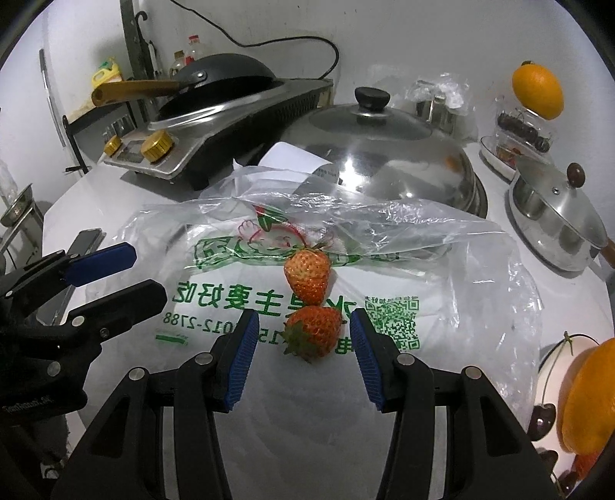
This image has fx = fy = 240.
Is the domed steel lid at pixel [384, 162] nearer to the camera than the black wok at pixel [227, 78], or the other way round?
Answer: The domed steel lid
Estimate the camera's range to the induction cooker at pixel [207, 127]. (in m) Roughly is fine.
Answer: 0.24 m
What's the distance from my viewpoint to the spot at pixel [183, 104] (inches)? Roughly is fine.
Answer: 13 in
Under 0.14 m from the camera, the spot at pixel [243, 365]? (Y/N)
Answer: Y
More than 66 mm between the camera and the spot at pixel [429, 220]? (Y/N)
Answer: Y
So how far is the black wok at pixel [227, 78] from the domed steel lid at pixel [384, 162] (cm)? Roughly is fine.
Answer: 36 cm
